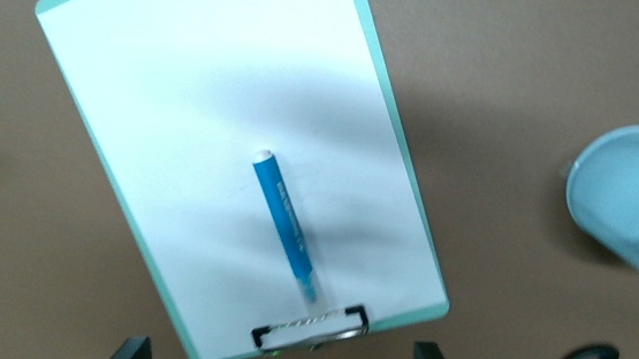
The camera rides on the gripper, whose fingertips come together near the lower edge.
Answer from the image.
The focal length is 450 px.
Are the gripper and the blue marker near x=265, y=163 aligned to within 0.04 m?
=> Nope.
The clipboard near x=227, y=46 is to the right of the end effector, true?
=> Nope.
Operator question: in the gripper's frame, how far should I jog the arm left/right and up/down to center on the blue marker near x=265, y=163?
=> Go 23 mm left and 60 mm up.
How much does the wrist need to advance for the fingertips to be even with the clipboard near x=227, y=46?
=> 159 mm more.
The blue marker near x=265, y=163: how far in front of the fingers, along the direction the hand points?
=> 157 mm forward.
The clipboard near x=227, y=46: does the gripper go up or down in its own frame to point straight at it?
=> Shift up.
